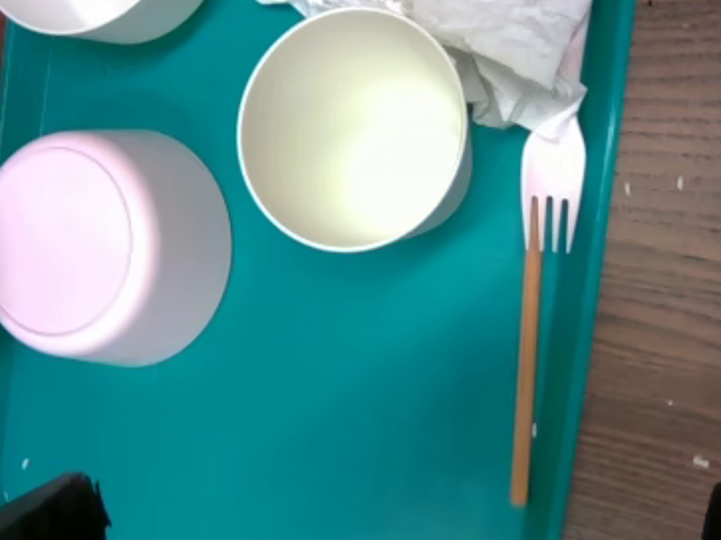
fingertip advance needed to reach the teal tray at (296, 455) (mm): 164
the teal tray sideways distance from gripper (mm; positive means right): -50
